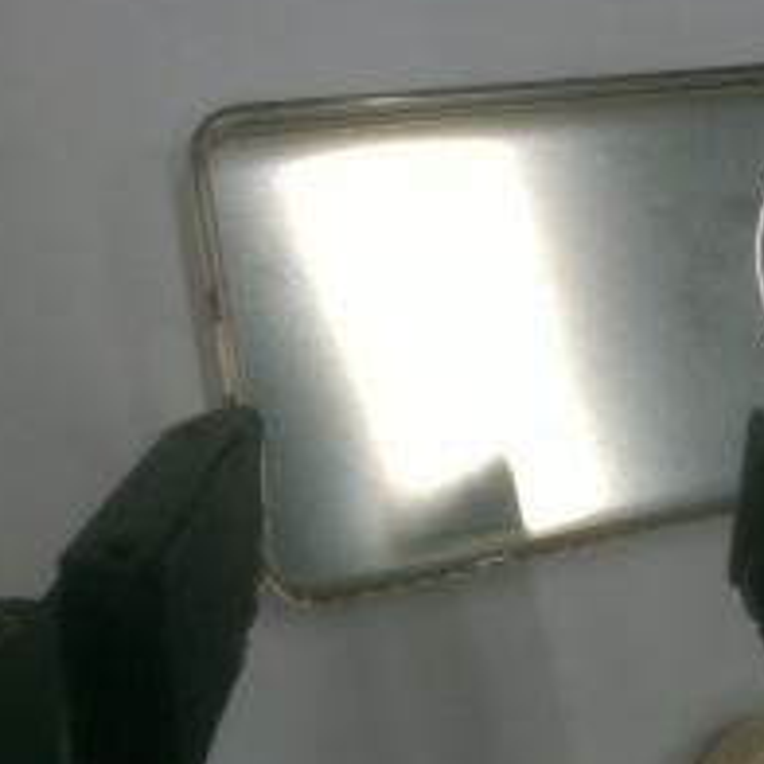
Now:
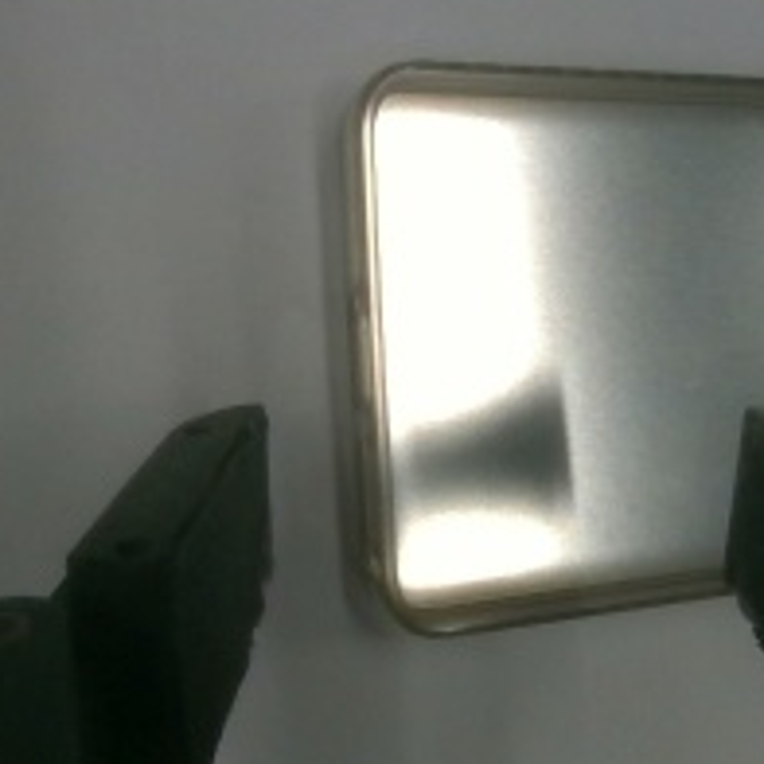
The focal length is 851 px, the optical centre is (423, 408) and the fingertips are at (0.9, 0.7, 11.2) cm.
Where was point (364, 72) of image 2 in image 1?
[197, 120]
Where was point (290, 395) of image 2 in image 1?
[172, 398]
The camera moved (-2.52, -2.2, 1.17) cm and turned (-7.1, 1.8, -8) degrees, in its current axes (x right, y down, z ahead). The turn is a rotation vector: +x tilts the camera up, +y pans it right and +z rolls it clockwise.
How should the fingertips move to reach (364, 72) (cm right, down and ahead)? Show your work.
Same point in image 1: (197, 120)
Lens distortion: small
With the camera's turn undone = (197, 120) rotated by (7.1, -1.8, 8) degrees = (208, -39)
Disparity in x = 208 - 364 = -156 px
Pixels from centre = 208 - 423 = -215 px
Depth = (focal length * move right - pixels from centre * move ahead) / disparity = (851 * (-2.52) - (-215) * 1.17) / (-156) = (-2144.52 - (-251.55)) / (-156) = -1892.97 / (-156) = 12.1 cm
Right of the camera = (x - centre x) * depth / focal length = (364 - 423) * 12.1 / 851 = -0.8 cm
Down from the camera = (y - centre y) * depth / focal length = (72 - 408) * 12.1 / 851 = -4.8 cm
From the fingertips = (right, down, depth) - fingertips = (-0.8, -4.8, 12.1) - (0.9, 0.7, 11.2) = (-1.7, -5.5, 0.9) cm
If I closed now, would that point be between the fingertips? no
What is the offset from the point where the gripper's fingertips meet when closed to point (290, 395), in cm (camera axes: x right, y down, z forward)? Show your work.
Same point in image 1: (172, 398)
Lens distortion: small
With the camera's turn undone = (172, 398) rotated by (7.1, -1.8, 8) degrees = (151, 254)
Disparity in y = 254 - 395 = -141 px
Pixels from centre = 254 - 408 = -154 px
Depth = (focal length * move down - pixels from centre * move ahead) / disparity = (851 * (-2.2) - (-154) * 1.17) / (-141) = (-1872.2 - (-180.18)) / (-141) = -1692.02 / (-141) = 12.0 cm
Right of the camera = (x - centre x) * depth / focal length = (290 - 423) * 12.0 / 851 = -1.9 cm
Down from the camera = (y - centre y) * depth / focal length = (395 - 408) * 12.0 / 851 = -0.2 cm
From the fingertips = (right, down, depth) - fingertips = (-1.9, -0.2, 12.0) - (0.9, 0.7, 11.2) = (-2.8, -0.9, 0.8) cm
If I closed now, would that point be between the fingertips? maybe
